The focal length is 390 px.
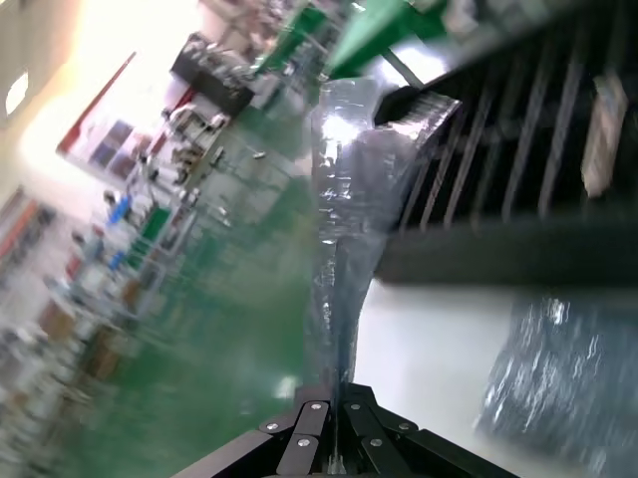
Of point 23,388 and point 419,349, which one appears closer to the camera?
point 419,349

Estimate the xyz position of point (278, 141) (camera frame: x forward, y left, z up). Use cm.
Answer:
(489.8, 47.2, 119.2)

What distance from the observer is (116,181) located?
642.7cm

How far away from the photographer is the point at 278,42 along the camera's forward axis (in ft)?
16.92

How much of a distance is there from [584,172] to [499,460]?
30.5 cm

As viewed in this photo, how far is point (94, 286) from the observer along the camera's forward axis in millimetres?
5862

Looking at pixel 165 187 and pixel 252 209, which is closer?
pixel 252 209

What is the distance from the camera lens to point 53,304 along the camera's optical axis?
18.287 feet

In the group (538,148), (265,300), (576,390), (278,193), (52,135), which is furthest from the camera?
(52,135)

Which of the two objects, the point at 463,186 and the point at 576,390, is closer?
the point at 576,390

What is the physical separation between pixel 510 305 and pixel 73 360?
6.45 metres

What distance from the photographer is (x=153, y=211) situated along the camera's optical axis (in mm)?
6314

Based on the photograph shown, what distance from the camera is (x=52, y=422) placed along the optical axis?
17.146ft

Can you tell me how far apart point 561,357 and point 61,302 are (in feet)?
21.61

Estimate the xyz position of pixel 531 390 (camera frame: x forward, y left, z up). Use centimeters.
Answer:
(40.4, -22.5, -16.1)

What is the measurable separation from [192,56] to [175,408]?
18.489 feet

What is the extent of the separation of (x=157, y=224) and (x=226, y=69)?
2733 mm

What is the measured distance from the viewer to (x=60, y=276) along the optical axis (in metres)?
5.92

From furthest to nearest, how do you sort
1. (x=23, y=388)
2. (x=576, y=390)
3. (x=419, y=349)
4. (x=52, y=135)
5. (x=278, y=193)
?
1. (x=52, y=135)
2. (x=23, y=388)
3. (x=278, y=193)
4. (x=419, y=349)
5. (x=576, y=390)

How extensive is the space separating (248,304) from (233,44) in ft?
17.06

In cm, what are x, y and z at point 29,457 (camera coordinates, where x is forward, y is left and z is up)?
(510.9, 378.3, -290.9)

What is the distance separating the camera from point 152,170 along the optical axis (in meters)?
6.59

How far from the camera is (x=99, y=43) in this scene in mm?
6424
